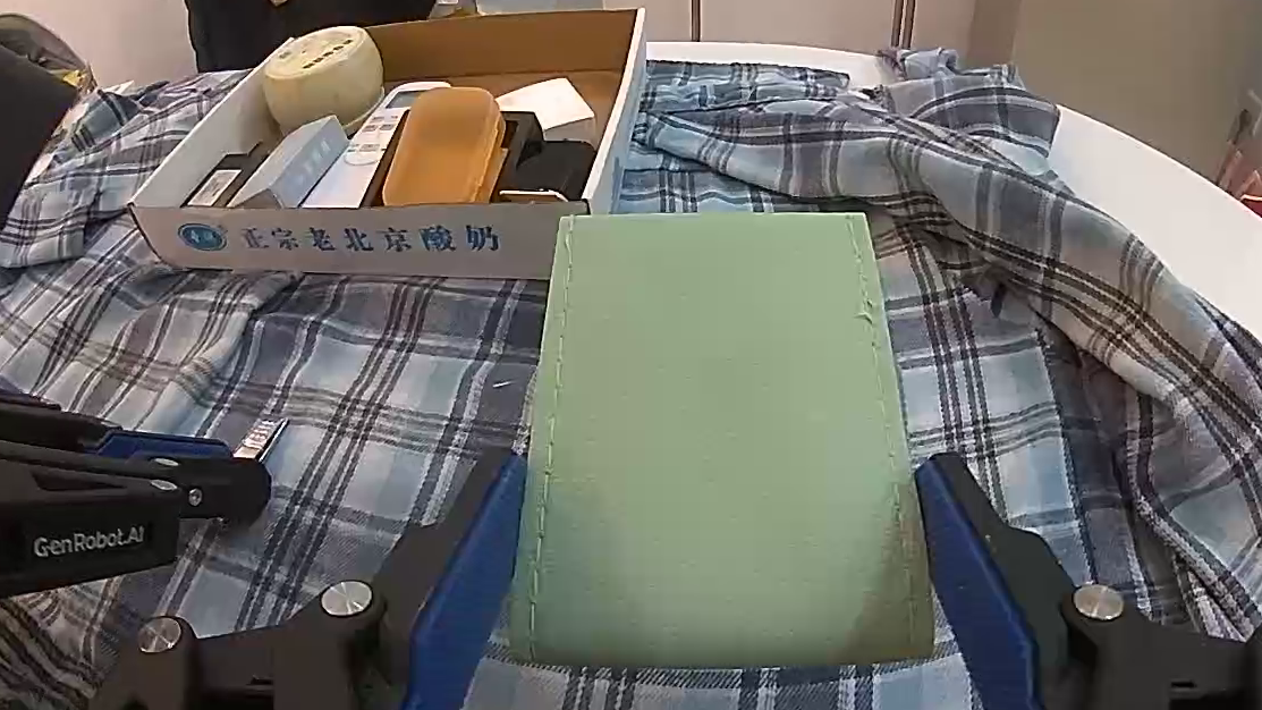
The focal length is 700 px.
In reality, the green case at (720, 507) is 6.8 centimetres wide.
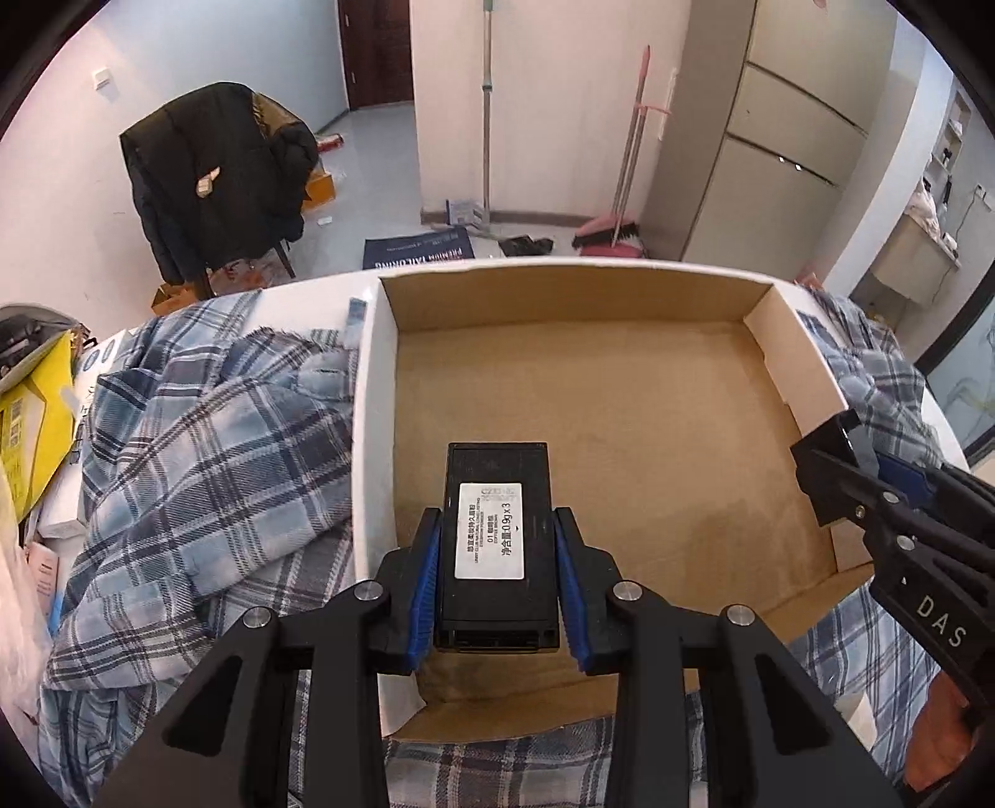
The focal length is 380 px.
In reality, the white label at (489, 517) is 1.8 centimetres wide.
